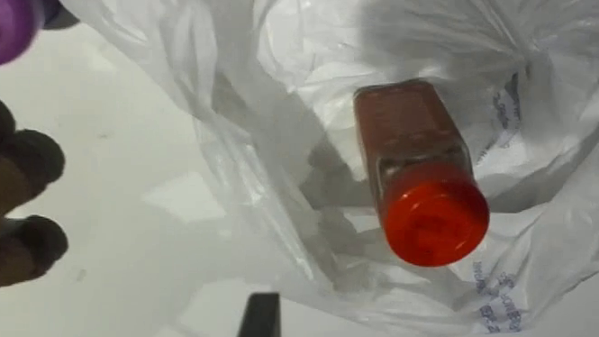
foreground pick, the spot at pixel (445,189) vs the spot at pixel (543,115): the spot at pixel (445,189)
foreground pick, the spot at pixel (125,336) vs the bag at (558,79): the bag at (558,79)
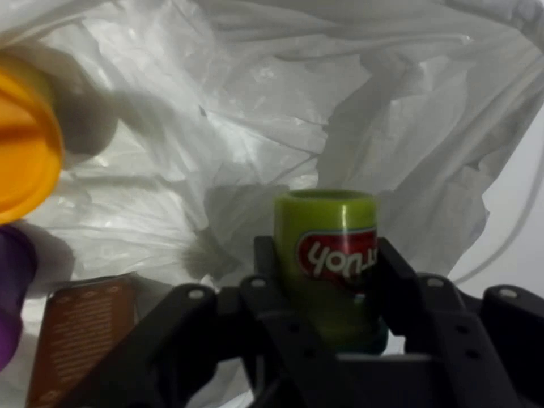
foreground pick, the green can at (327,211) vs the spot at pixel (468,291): the green can at (327,211)
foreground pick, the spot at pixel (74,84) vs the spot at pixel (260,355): the spot at pixel (260,355)
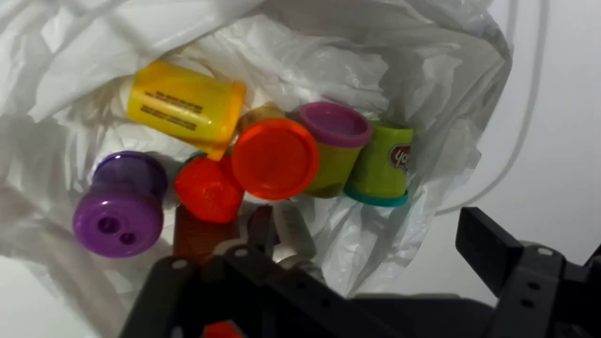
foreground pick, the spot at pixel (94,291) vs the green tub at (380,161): the spot at pixel (94,291)
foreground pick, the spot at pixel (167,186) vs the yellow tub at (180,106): the yellow tub at (180,106)
